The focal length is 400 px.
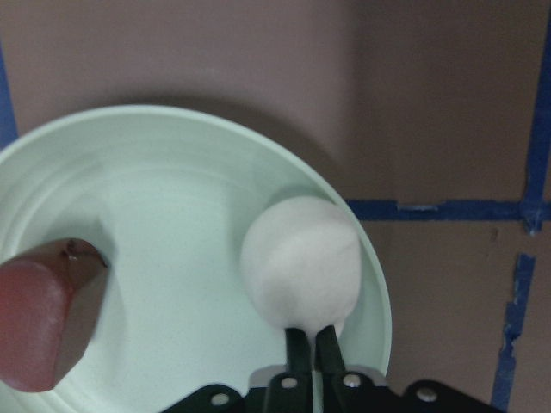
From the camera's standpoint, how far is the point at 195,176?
17.8 centimetres

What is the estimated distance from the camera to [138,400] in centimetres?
21.1

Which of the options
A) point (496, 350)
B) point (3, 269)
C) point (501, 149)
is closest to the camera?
point (3, 269)

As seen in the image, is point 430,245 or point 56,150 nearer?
point 56,150

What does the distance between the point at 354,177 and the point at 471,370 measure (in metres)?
0.121

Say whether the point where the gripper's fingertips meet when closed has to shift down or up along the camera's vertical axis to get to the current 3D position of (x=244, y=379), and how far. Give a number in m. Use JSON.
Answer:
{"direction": "down", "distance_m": 0.032}

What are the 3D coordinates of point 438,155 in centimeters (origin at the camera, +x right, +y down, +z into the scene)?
(7.2, -2.4, 17.9)

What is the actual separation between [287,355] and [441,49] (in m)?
0.137

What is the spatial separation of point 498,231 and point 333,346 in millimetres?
105

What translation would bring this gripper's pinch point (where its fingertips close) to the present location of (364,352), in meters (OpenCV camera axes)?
(0.027, 0.009, 0.023)

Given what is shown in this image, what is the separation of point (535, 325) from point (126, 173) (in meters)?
0.212

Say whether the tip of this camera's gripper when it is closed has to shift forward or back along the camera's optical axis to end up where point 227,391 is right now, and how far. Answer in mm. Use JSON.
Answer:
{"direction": "back", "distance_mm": 53}

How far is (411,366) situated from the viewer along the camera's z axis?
0.682 ft

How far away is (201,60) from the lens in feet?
0.556

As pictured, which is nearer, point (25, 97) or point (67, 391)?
point (25, 97)

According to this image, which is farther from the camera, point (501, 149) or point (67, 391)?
point (67, 391)

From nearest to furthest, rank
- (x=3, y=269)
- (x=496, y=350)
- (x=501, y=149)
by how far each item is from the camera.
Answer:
(x=3, y=269) < (x=501, y=149) < (x=496, y=350)

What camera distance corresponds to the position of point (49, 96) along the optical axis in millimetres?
175

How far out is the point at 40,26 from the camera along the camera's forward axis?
16.7cm

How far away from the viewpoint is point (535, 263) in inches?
7.56

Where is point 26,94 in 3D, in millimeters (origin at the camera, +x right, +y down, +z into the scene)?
(-110, -50, 175)

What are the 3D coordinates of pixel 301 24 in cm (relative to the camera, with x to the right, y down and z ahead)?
(1.0, -7.6, 16.5)

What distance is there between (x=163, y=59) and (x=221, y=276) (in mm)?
101

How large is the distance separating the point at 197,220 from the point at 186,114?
0.178 ft

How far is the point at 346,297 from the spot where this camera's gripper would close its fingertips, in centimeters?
2.6

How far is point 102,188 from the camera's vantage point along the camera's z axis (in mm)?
179

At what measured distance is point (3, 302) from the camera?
0.155 meters
